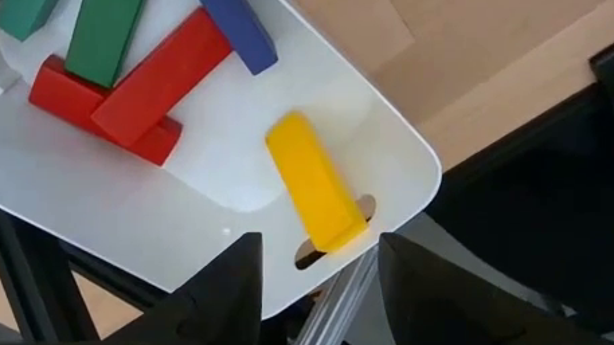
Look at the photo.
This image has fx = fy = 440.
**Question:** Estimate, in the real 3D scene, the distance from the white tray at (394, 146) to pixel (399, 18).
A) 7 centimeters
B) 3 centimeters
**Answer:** A

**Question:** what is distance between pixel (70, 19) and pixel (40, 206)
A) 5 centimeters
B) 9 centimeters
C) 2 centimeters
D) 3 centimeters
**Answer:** B

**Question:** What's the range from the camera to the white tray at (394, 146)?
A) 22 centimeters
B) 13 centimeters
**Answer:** A

